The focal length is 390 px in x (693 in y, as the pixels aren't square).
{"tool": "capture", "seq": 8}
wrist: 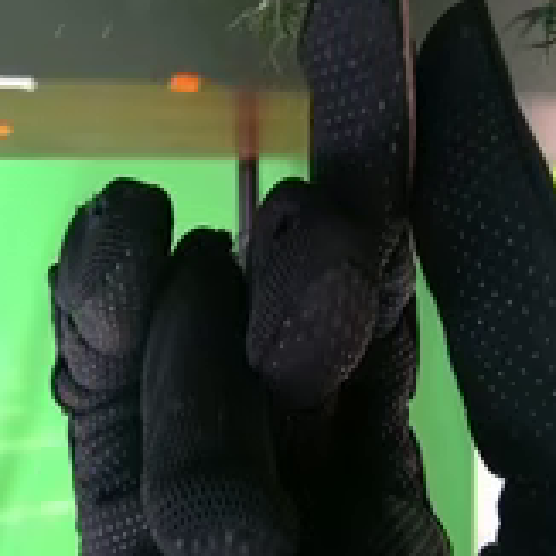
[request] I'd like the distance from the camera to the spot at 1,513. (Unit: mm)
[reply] Judging by eye, the spot at 1,513 is 1030 mm from the camera.
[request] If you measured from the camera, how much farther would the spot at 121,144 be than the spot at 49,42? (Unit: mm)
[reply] Taking the spot at 49,42 as the reference, the spot at 121,144 is farther away by 119 mm.
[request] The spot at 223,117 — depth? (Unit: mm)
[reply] The distance between the lens and the spot at 223,117 is 273 mm.
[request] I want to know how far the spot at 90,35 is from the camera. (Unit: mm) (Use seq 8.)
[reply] The distance between the camera and the spot at 90,35 comes out to 173 mm.
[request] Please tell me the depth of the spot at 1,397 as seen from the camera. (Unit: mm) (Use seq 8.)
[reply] The distance between the lens and the spot at 1,397 is 1023 mm.
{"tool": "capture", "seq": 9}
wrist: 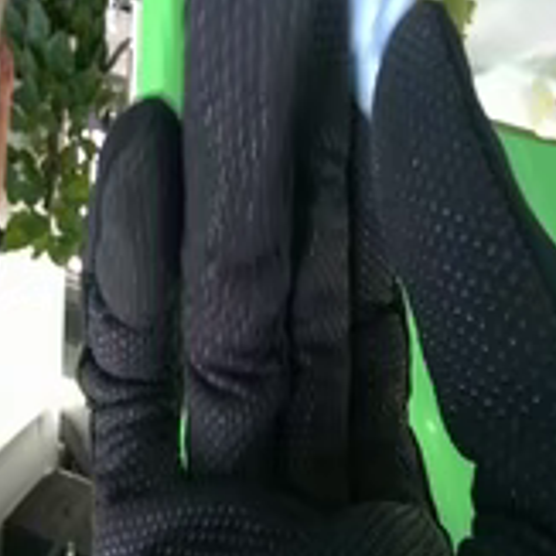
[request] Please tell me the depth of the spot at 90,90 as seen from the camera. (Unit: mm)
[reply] Looking through the camera, the spot at 90,90 is about 2542 mm away.
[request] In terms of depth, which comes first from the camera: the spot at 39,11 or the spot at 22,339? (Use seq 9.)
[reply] Measured from the camera, the closer of the spot at 39,11 and the spot at 22,339 is the spot at 39,11.
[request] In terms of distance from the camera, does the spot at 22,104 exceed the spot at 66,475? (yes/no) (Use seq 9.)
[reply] no
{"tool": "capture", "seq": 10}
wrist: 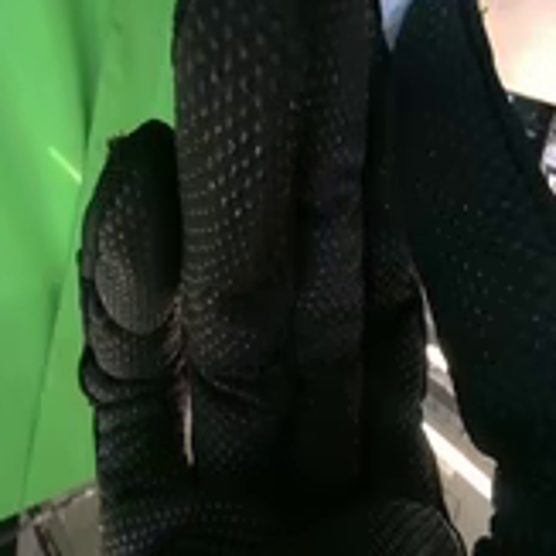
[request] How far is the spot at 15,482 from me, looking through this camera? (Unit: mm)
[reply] The spot at 15,482 is at a depth of 1165 mm.
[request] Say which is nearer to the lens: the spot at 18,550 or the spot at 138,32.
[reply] Of the spot at 18,550 and the spot at 138,32, nearest the camera position is the spot at 138,32.
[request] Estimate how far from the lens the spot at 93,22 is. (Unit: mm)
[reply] Along the camera's viewing axis, the spot at 93,22 is 1074 mm out.
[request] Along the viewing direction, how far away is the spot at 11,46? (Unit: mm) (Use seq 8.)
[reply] Looking through the camera, the spot at 11,46 is about 173 mm away.
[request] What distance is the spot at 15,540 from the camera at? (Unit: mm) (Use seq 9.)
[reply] The spot at 15,540 appears at a camera distance of 2903 mm.
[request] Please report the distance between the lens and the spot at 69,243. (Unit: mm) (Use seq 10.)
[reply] From the lens, the spot at 69,243 is about 1149 mm away.
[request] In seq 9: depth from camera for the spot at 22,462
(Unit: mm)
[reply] From where the picture was taken, the spot at 22,462 is about 3097 mm away.
